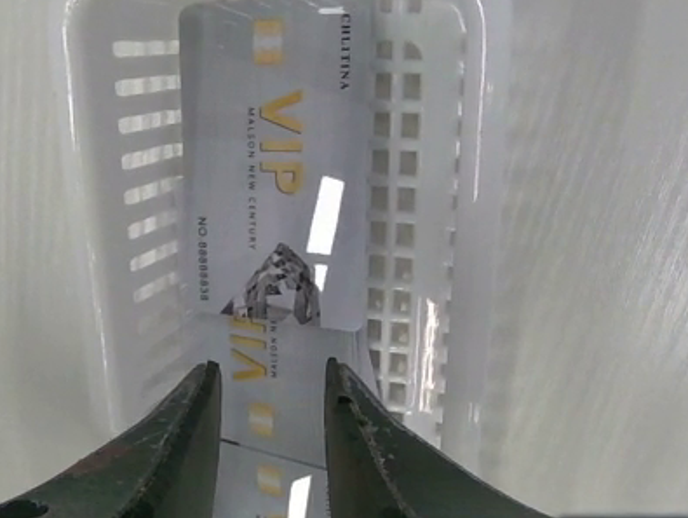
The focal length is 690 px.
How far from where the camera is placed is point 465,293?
0.191 m

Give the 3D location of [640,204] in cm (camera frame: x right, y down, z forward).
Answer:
(7.3, -1.3, 17.4)

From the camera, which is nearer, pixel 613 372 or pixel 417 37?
pixel 417 37

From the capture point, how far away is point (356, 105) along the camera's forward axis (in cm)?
17.7

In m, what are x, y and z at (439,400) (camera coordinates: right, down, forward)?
(0.028, 0.042, 0.204)

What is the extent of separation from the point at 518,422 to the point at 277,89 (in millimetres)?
116

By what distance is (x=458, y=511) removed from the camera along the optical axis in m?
0.074

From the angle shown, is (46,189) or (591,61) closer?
(591,61)

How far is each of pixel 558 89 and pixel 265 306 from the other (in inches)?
3.91

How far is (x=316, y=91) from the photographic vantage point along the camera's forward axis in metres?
0.178

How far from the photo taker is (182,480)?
86 millimetres

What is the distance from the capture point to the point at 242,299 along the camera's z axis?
206 mm

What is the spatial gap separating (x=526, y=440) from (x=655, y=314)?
0.168 feet

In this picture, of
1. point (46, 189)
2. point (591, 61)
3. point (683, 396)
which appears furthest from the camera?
point (46, 189)

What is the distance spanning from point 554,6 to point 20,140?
0.162 metres

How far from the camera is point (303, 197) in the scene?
0.189m

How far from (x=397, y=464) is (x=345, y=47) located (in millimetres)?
115

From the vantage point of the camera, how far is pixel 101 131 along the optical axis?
0.177m

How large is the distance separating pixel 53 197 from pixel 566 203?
15.6cm

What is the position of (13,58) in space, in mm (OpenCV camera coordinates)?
(-102, -62, 204)

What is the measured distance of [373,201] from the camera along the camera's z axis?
7.32 inches

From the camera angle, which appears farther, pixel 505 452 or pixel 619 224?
pixel 505 452

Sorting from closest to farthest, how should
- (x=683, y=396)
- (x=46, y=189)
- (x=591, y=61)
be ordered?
(x=591, y=61) < (x=683, y=396) < (x=46, y=189)
